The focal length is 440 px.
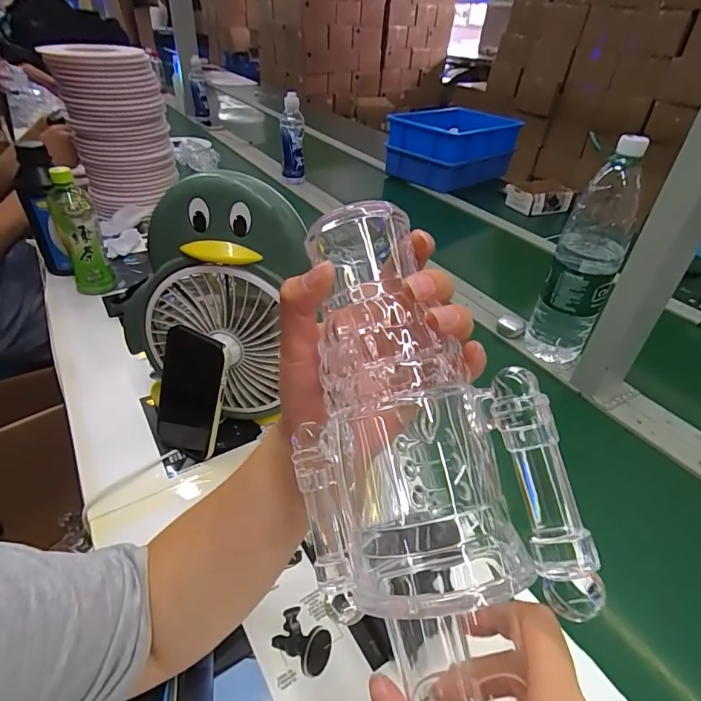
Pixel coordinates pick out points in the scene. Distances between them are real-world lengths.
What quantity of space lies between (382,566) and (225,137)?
183.5 cm

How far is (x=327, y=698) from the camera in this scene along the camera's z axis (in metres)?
0.344

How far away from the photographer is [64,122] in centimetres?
97.2

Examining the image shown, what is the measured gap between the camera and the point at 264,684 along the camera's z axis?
0.350 m

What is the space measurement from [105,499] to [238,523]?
0.853 feet

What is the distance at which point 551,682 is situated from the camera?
0.166 metres

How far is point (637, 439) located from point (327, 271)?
0.596 m

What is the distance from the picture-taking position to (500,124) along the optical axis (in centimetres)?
130.8

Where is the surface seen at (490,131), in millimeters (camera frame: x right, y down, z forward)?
(410, -643, 1300)

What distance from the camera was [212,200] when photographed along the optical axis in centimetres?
41.3

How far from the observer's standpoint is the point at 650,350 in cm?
90.5

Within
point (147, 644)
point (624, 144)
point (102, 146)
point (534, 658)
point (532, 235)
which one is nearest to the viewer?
point (534, 658)

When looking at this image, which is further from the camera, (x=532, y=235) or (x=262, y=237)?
(x=532, y=235)

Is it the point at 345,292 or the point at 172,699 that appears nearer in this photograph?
the point at 345,292

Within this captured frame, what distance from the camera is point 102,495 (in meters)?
0.469

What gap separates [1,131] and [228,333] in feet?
4.749

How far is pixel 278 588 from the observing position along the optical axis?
0.408 m

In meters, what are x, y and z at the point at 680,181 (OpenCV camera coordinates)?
(0.359, -0.184, 0.482)

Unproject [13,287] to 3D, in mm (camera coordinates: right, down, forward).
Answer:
(-755, -141, 994)

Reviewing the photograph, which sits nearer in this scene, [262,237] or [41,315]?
[262,237]

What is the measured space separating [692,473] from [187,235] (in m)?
0.663

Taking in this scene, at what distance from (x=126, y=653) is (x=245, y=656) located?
11.3cm

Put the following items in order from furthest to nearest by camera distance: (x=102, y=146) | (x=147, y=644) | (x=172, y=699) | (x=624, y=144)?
(x=102, y=146)
(x=624, y=144)
(x=172, y=699)
(x=147, y=644)
